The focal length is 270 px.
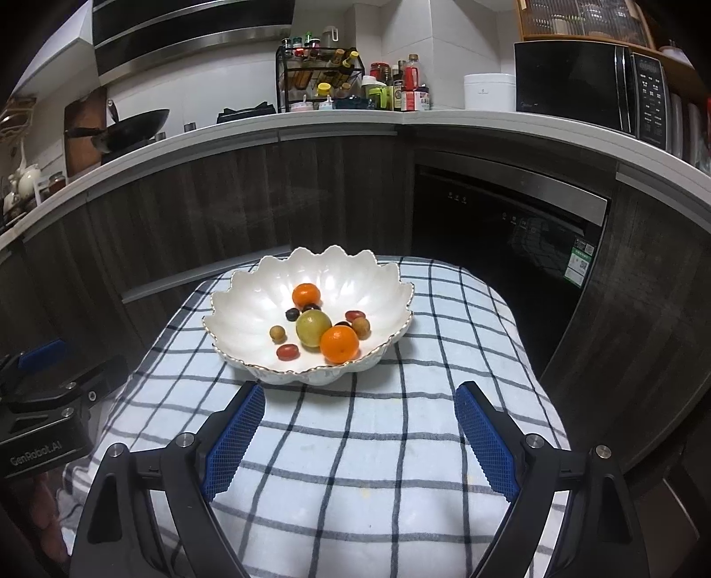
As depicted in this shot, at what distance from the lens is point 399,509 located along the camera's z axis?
18.7 cm

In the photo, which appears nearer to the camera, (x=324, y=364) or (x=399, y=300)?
(x=324, y=364)

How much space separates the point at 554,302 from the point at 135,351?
47.60 inches

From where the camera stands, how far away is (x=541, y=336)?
1.654ft

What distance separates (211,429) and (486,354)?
33.9 centimetres

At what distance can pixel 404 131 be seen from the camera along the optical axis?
708 mm

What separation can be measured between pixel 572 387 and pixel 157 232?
1079 mm

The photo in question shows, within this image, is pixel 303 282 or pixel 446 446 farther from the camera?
pixel 303 282

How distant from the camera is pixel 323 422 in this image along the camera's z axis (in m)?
0.271

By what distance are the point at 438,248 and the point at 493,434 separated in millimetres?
765

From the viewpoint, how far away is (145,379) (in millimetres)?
301

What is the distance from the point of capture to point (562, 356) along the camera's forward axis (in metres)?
0.451

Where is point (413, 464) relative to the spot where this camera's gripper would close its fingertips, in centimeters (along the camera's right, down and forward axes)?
(5.0, 11.3, 9.6)

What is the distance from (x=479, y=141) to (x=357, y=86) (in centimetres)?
68.3

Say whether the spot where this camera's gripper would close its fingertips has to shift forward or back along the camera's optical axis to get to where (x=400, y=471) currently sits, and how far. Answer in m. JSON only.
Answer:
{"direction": "forward", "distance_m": 0.090}

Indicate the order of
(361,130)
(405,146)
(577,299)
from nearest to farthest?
(577,299), (361,130), (405,146)

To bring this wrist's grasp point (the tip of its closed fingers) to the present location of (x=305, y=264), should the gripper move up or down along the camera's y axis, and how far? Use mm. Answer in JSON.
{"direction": "up", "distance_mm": 110}

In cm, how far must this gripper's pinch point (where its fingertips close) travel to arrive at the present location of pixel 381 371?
20.7

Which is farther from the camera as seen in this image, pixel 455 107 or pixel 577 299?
pixel 455 107

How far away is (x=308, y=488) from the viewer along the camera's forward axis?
20.8cm

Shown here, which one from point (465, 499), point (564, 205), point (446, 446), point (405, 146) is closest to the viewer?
point (465, 499)

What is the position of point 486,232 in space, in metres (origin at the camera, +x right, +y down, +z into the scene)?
(0.303, -0.177, 0.586)

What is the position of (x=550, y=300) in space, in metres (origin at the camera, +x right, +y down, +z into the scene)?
(0.391, -0.012, 0.462)

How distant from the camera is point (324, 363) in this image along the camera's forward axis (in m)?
0.334

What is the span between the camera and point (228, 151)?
1.838ft

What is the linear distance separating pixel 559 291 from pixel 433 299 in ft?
0.888

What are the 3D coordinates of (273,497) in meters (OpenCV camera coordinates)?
(-0.078, 0.174, 0.197)
